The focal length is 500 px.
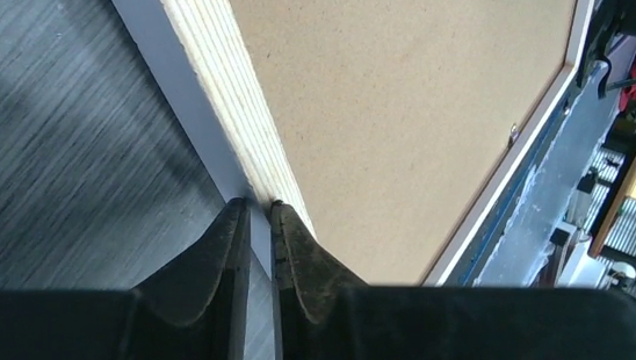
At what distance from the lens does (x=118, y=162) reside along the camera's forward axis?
0.118 meters

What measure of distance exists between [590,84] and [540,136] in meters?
0.173

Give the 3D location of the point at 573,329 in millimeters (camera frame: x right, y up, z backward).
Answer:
(16, -10, -35)

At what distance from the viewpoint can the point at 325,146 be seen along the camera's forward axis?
18.9 centimetres

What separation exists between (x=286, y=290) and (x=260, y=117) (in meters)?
0.059

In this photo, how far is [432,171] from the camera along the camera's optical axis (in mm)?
291

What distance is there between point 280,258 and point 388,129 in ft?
0.447

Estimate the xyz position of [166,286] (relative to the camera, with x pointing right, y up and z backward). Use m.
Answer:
(-0.025, -0.018, -0.082)

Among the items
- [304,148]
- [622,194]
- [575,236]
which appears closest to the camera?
[304,148]

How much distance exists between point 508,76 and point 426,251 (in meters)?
0.127

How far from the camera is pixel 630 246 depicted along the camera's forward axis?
3427mm

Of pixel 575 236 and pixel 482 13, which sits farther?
pixel 575 236

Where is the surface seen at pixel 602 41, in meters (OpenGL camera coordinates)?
(0.295, 0.146, -0.546)

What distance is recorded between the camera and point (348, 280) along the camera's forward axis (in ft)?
0.294

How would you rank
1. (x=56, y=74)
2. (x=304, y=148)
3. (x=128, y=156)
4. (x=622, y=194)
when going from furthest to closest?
(x=622, y=194) > (x=304, y=148) > (x=128, y=156) > (x=56, y=74)

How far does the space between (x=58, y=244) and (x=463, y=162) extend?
0.268 metres

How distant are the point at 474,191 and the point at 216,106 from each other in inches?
11.90

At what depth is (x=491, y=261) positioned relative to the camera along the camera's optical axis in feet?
1.877

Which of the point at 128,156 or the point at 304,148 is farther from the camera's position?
the point at 304,148

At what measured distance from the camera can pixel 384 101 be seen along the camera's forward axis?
21.2 centimetres

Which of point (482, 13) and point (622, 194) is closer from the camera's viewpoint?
point (482, 13)

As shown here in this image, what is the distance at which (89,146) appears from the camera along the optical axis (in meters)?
0.110

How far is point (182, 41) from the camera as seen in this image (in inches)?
3.91
